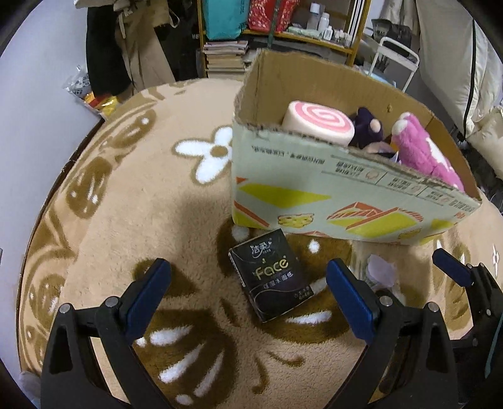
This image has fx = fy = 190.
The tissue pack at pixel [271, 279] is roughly 1.9 inches across.
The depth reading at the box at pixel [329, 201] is 4.6 inches.
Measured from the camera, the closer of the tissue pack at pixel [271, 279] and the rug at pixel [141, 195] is the tissue pack.
